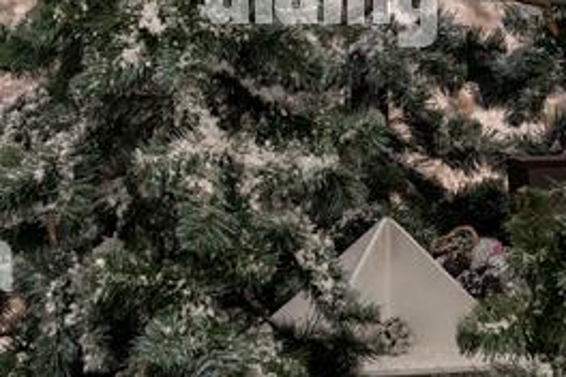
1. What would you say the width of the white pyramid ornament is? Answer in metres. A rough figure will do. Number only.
0.3
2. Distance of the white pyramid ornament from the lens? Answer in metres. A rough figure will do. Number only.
4.8
